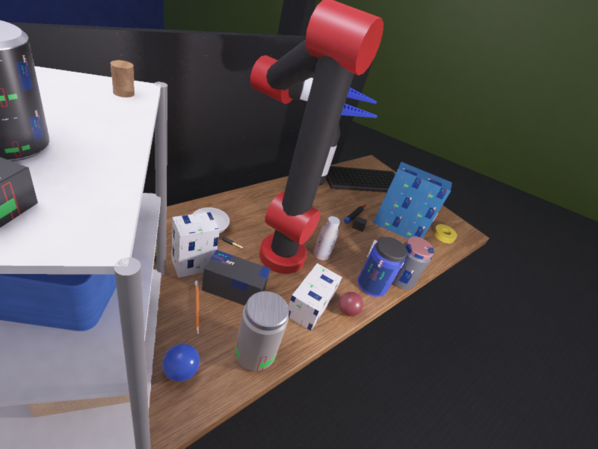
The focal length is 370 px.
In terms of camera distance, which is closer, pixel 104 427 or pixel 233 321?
pixel 104 427

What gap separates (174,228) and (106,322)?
1.089ft

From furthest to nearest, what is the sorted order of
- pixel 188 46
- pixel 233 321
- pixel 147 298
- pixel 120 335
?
pixel 188 46, pixel 233 321, pixel 147 298, pixel 120 335

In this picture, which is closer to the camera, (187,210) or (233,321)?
(233,321)

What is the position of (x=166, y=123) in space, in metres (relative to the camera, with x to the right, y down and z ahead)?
(-0.218, -0.165, 0.611)

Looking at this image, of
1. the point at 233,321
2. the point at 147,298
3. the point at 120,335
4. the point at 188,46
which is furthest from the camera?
the point at 188,46

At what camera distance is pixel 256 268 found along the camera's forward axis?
2.678 feet

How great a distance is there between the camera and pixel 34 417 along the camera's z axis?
56.4 cm

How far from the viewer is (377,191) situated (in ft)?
4.34

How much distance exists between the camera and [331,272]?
861 mm

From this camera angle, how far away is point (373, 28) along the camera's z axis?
1.933 feet

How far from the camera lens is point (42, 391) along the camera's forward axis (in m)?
0.41

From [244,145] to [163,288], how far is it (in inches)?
24.83

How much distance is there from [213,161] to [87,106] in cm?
76.1

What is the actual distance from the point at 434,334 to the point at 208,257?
1623 millimetres

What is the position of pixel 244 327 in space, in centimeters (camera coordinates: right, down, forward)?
(-9.4, 17.9, 64.7)

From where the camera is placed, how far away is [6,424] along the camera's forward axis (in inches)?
21.67

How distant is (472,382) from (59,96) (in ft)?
6.74

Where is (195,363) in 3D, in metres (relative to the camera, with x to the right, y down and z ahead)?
(-0.180, 0.241, 0.646)

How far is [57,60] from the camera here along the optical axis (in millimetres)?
784

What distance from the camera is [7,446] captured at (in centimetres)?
53.1

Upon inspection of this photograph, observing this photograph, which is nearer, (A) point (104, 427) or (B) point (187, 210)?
(A) point (104, 427)

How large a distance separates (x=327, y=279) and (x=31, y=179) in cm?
62.5
